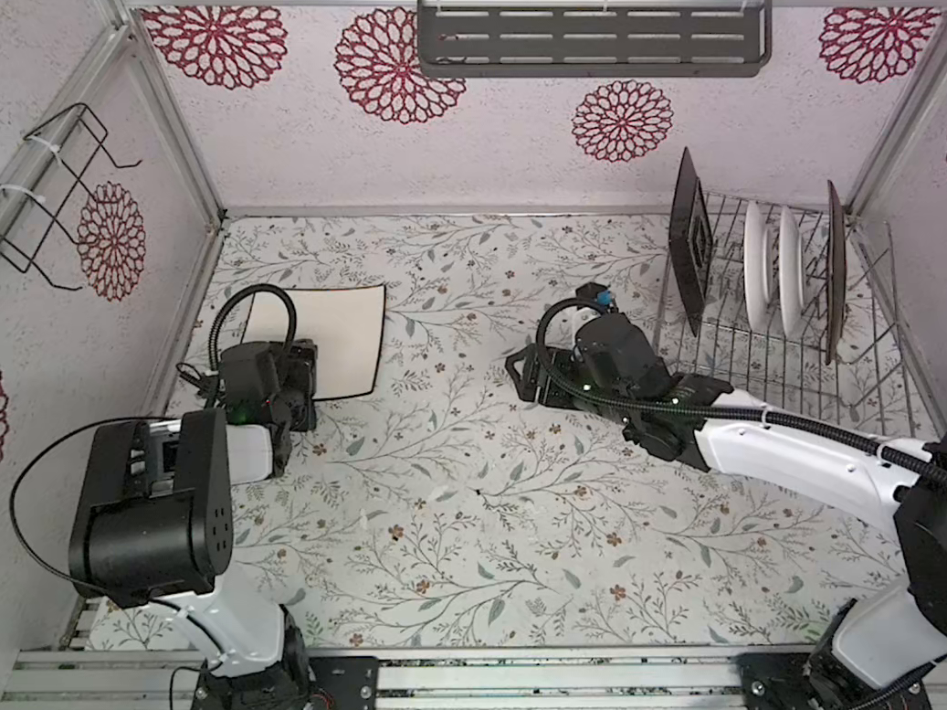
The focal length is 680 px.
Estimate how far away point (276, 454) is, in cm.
73.4
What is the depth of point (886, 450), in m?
0.49
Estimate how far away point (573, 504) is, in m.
0.90
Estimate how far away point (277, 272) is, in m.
1.15
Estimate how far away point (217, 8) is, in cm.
97.7
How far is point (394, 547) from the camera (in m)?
0.86
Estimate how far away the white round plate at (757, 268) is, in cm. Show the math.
Real size ~ 17.9 cm
Edges: (757, 207), (757, 330)
Size in pixels = 330 - 207 = 123 px
Distance from the camera = focal length * real size / size in pixels = 680 * 17.9 / 123 = 99.0 cm
